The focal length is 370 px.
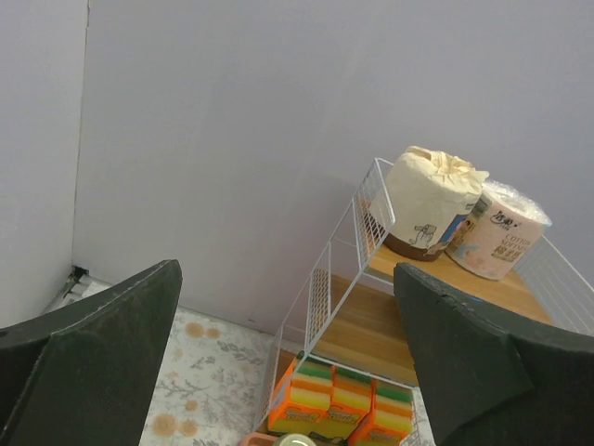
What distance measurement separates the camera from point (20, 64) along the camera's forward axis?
0.427m

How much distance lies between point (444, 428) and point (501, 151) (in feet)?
2.033

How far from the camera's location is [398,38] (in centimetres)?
52.6

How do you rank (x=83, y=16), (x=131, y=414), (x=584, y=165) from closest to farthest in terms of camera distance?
(x=131, y=414)
(x=83, y=16)
(x=584, y=165)

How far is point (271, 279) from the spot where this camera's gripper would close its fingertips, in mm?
630

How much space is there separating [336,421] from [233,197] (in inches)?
17.16

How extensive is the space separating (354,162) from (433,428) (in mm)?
551

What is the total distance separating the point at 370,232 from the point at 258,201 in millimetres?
255

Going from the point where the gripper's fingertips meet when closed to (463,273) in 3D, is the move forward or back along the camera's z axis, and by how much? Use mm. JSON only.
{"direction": "forward", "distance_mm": 365}

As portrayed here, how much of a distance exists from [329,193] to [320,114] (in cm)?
14.4

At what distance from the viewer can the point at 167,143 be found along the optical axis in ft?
2.052

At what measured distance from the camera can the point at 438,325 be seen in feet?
0.347

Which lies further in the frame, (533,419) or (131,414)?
(131,414)

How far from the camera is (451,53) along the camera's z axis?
533 mm

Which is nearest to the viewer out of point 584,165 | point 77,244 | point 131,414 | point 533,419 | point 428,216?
point 533,419

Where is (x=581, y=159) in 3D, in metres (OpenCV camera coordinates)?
(0.492, -0.113, 0.606)

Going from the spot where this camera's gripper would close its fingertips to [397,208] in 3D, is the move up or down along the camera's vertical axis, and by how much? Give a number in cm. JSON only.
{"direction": "up", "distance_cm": 4.1}

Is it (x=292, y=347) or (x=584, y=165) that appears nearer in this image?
(x=584, y=165)

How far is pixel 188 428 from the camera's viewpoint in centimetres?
61.0

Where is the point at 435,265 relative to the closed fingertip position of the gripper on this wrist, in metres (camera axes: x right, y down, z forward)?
(0.203, 0.036, 0.352)

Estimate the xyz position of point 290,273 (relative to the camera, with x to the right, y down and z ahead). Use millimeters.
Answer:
(1, 98, 761)

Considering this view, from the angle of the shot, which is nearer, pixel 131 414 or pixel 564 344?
pixel 564 344

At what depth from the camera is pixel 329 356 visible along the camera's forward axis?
1.721 ft

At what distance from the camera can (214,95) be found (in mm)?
581

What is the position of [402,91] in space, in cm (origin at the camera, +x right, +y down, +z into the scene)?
(17.5, -21.0, 56.4)

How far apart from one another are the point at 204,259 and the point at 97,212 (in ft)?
0.739

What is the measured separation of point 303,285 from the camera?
0.771 m
